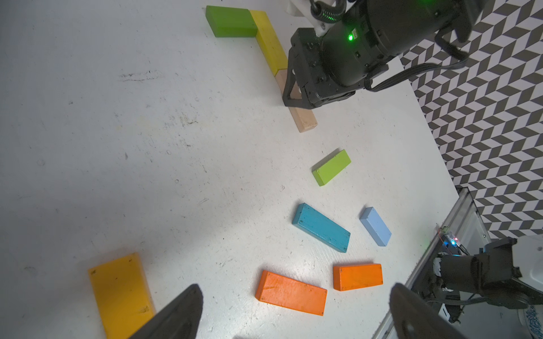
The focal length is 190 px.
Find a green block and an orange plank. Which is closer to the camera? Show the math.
Green block: pixel (230, 21), depth ~ 25.5 cm
Orange plank: pixel (281, 291), depth ~ 21.7 cm
Compare the depths: 21.7 < 25.5
Closer to the camera: orange plank
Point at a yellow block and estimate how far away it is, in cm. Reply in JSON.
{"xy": [117, 278], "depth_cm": 15.1}
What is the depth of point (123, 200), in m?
0.172
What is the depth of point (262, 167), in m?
0.250
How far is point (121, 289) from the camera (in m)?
0.151
